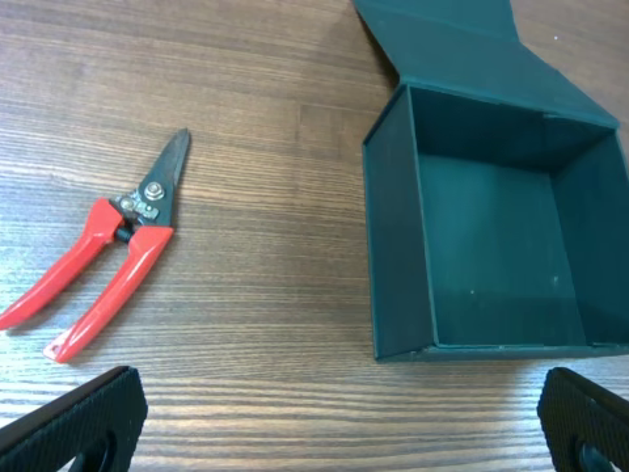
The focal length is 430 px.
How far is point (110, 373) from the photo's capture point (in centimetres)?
8.9

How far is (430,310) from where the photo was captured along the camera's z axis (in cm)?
23.3

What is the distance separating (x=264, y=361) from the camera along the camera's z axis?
0.916 ft

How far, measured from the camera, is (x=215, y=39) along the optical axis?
0.358 meters

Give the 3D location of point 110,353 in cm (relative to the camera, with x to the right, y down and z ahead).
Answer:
(-12.0, 7.0, 26.0)

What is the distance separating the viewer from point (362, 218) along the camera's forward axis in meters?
0.334

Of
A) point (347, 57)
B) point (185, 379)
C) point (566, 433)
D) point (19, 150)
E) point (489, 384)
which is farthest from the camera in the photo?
point (347, 57)

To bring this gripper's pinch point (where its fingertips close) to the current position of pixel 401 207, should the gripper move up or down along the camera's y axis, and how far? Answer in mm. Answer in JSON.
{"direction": "up", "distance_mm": 53}

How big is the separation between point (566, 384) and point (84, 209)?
289 millimetres

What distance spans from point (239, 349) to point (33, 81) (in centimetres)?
23.3

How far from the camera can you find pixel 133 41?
1.110 feet

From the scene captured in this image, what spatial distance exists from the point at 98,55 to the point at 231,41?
10.1 cm

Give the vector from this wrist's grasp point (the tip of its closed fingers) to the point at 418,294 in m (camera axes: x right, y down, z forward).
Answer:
(0.056, 0.000, 0.152)

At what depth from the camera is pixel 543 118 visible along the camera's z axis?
323mm

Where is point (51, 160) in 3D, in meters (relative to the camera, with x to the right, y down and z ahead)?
(-0.172, -0.050, 0.291)

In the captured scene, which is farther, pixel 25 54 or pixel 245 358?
pixel 25 54

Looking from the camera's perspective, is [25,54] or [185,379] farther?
[25,54]

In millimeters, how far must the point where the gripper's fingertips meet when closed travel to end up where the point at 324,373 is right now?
199

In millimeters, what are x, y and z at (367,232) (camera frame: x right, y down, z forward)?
(42, -2, 329)

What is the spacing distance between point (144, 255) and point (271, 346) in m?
0.099

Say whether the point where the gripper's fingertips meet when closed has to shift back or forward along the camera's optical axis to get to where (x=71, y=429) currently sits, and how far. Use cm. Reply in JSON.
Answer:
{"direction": "back", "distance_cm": 2.1}

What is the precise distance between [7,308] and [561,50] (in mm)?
579

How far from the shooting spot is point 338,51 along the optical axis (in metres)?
0.388

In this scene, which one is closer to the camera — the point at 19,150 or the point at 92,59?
the point at 19,150

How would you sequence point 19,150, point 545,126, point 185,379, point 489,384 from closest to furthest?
point 185,379 → point 19,150 → point 489,384 → point 545,126

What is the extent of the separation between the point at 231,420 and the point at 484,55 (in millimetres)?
367

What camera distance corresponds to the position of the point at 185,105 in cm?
33.0
